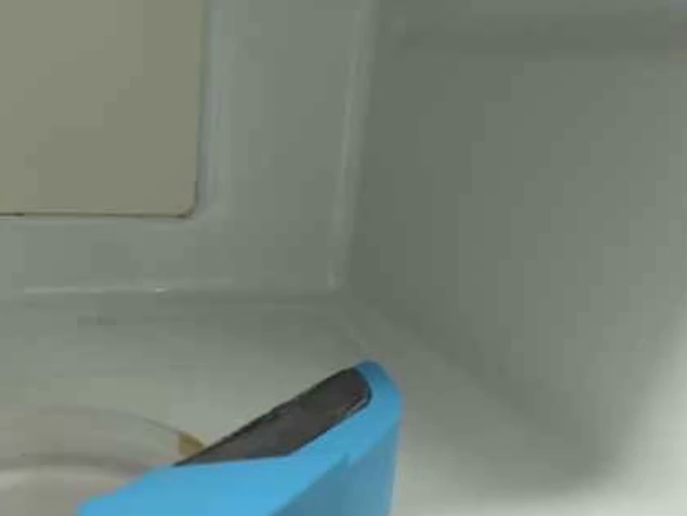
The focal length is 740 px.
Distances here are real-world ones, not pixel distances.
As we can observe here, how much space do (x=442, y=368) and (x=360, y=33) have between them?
157 mm

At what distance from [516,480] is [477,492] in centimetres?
1.5

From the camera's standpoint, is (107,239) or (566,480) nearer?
(566,480)

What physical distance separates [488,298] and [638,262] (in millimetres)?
73

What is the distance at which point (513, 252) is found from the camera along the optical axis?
0.903 feet

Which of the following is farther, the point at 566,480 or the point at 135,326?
the point at 135,326

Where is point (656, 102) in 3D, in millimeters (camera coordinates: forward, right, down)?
(217, 86, -42)

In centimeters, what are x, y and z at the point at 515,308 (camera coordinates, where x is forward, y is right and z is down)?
(27.4, 6.2, 1.8)

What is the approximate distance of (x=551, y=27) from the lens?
25.6 cm

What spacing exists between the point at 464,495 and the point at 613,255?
0.084 metres

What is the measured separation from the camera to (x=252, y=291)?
0.365m

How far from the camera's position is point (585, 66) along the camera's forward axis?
24.2cm

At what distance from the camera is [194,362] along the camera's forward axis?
0.963 ft

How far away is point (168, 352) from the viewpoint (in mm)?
299

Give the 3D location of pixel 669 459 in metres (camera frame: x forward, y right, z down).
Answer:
(0.212, 0.089, 0.056)

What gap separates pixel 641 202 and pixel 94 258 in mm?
229

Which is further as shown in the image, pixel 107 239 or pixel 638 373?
pixel 107 239

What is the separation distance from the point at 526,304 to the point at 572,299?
2.3cm

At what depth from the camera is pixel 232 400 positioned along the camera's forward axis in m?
0.267

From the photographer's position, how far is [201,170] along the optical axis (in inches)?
13.32

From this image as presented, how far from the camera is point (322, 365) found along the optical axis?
11.80 inches
